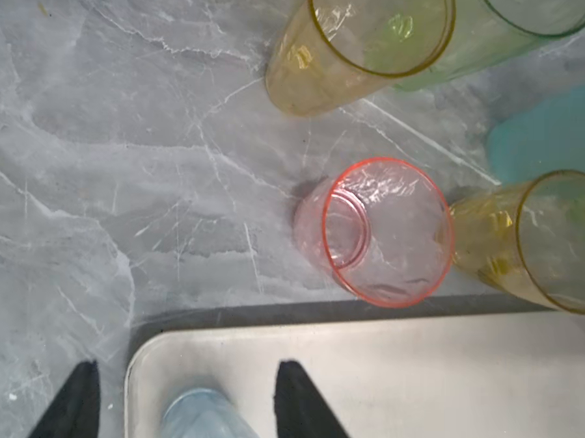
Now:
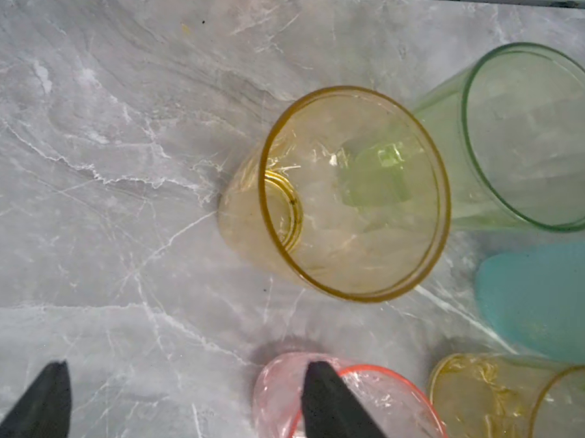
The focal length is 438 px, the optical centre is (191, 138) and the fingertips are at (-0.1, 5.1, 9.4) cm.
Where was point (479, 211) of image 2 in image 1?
[480, 43]
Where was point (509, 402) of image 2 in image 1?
[504, 218]
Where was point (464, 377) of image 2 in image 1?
[471, 214]
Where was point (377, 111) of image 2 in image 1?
out of view
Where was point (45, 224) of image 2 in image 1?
[125, 82]
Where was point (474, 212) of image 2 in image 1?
[476, 45]
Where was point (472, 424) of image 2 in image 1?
[476, 249]
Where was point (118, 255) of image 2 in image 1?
[184, 108]
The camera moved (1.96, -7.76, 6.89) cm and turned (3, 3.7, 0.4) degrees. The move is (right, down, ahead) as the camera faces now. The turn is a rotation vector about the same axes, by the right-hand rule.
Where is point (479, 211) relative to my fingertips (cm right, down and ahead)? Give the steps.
Same point in image 1: (480, 43)
Lens distortion: small, but non-square pixels can throw off triangulation
Depth ≈ 20.1 cm
Right of the camera ≈ 13.3 cm
Down from the camera ≈ 3.1 cm
Offset = (right, down, depth) − fingertips = (13.3, 3.1, 20.1) − (-0.1, 5.1, 9.4) = (13.4, -2.0, 10.7) cm
Would the fingertips close on that exact spot? no
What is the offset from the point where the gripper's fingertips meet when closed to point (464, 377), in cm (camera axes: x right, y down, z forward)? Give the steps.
Same point in image 1: (471, 214)
Lens distortion: small
Without the rotation = (471, 214) rotated by (-3, -3.7, -0.4) degrees = (436, 233)
Disparity in y = 233 − 377 = -144 px
Pixels from centre = 233 − 138 = 95 px
Depth = (focal length × move down − pixels from centre × move ahead) ÷ disparity = (438 × (-7.76) − 95 × 6.89) ÷ (-144) = (-3398.88 − 654.55) ÷ (-144) = -4053.43 ÷ (-144) = 28.1 cm
Right of the camera ≈ 17.6 cm
Down from the camera ≈ 14.4 cm
Offset = (right, down, depth) − fingertips = (17.6, 14.4, 28.1) − (-0.1, 5.1, 9.4) = (17.7, 9.3, 18.7) cm
Would the fingertips close on that exact spot? no
